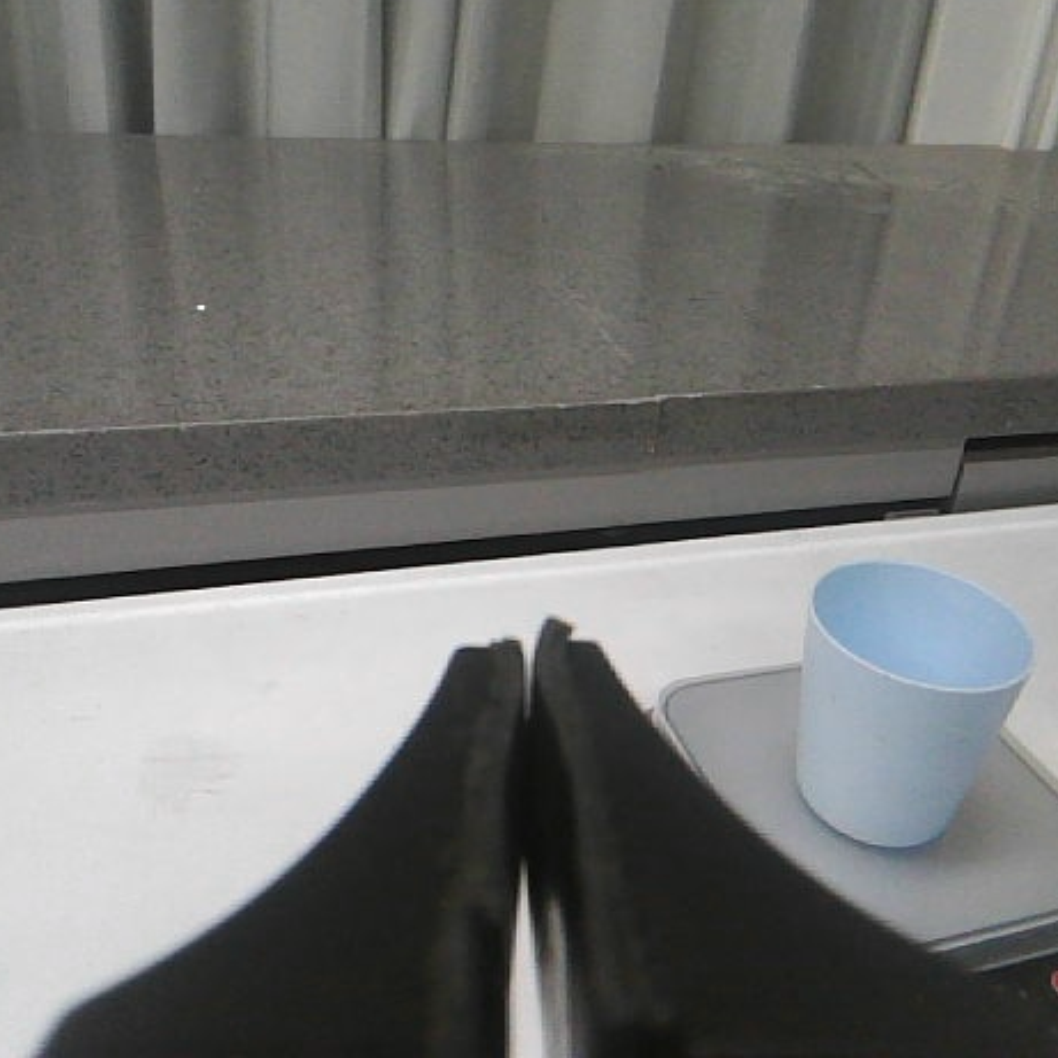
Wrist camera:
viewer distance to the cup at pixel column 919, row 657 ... 0.41 meters.
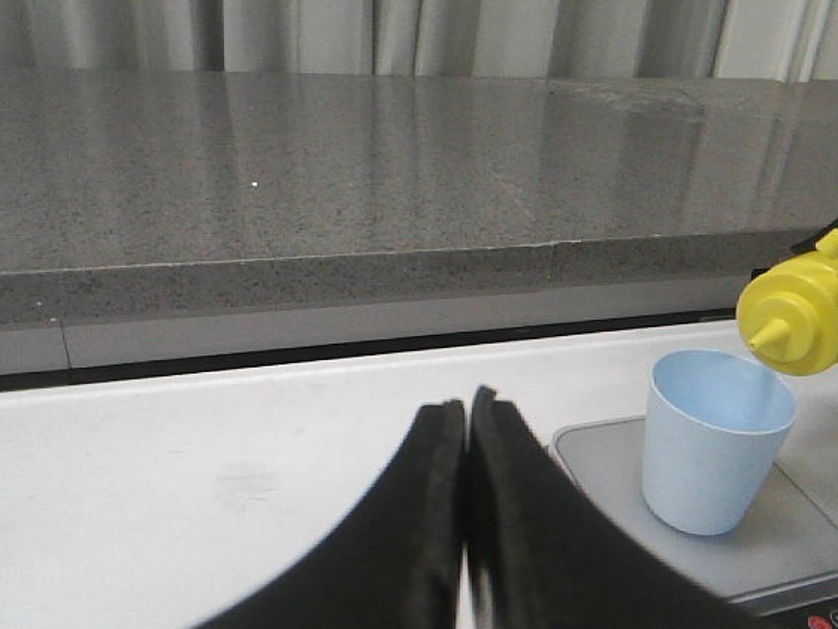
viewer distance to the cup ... 0.41 meters.
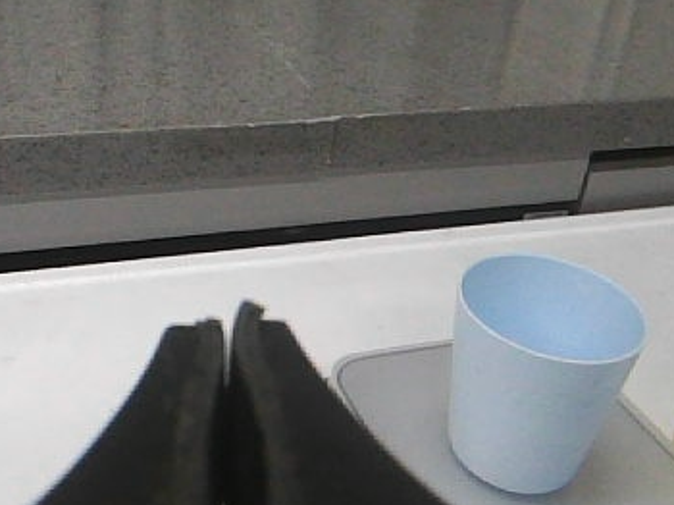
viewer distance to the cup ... 0.41 meters.
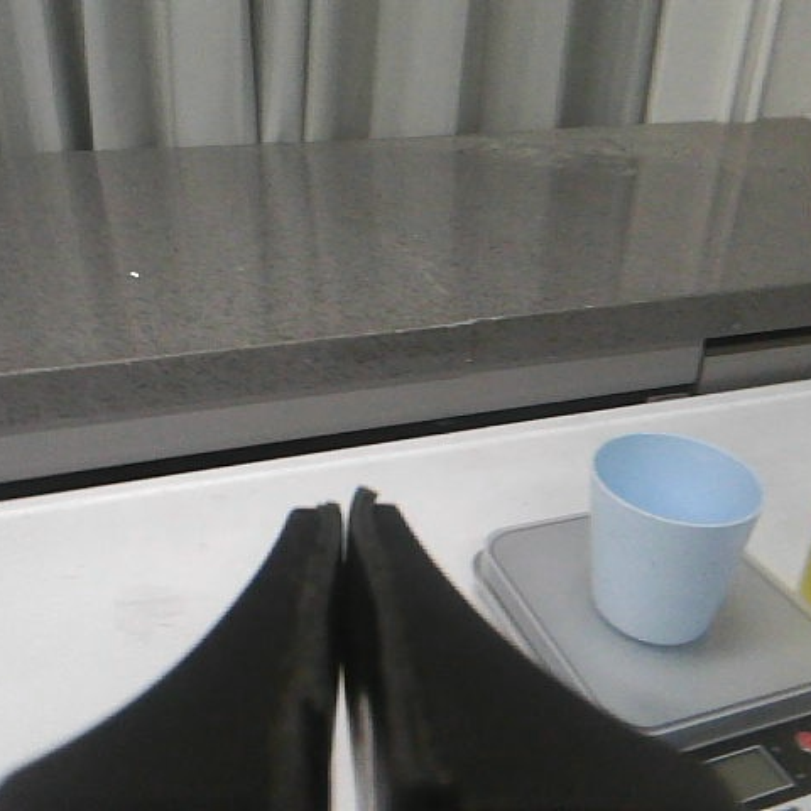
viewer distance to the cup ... 0.41 meters.
